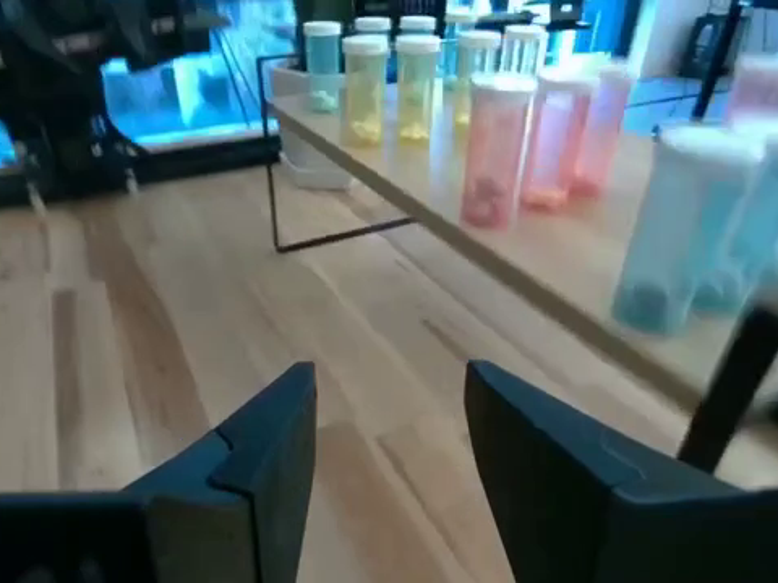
**Question:** Give the distance from the end effector fingertips to the pink bottle at [559, 104]. (in m) Format: JSON
**Answer:** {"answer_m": 0.17}

**Question:** In gripper-forward terms, how far away is the pink-red bottle at [503, 91] from the tips? (in m) Format: JSON
**Answer:** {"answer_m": 0.12}

**Question:** fingertips to the white cap at [318, 26], forward component along the gripper's axis only? (in m) Format: JSON
**Answer:** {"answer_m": 0.32}

